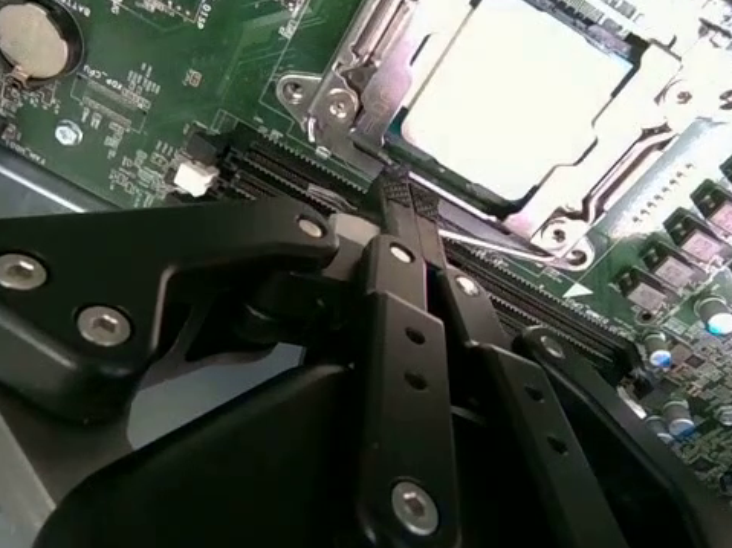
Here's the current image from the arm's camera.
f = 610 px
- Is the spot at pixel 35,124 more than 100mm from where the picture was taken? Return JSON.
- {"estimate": true}
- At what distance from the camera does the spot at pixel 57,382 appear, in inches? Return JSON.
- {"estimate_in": 2.7}
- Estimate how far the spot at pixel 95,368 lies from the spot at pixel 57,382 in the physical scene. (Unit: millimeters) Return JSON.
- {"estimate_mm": 5}
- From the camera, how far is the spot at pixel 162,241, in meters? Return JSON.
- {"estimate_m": 0.089}
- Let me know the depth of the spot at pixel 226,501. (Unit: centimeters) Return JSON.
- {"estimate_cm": 6.4}
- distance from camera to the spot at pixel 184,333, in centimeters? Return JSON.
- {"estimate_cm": 9.5}
